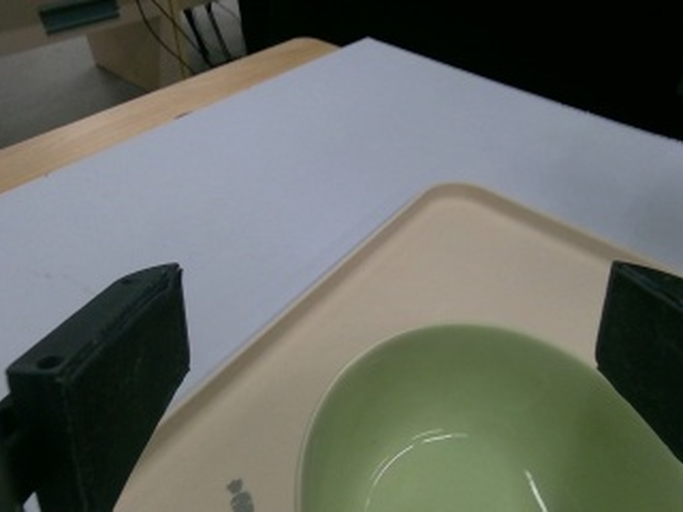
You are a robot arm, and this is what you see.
**Question:** Can you tell me which is farther away, point [139, 254] or point [90, 105]? Answer in JSON.
**Answer:** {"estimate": "point [90, 105]"}

**Question:** What distance is there between point [159, 365] and point [573, 417], in inches? Answer in JSON.
**Answer:** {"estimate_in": 6}

**Question:** Could you check which is nearer to the camera, point [159, 365] or point [259, 368]? Answer in JSON.
**Answer:** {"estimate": "point [159, 365]"}

**Question:** Is point [62, 280] further away from the camera than point [41, 186]? Answer in JSON.
**Answer:** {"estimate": false}

**Question:** What's the straight distance from point [90, 105] over to point [41, 186], in inches? Answer in JSON.
**Answer:** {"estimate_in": 57}

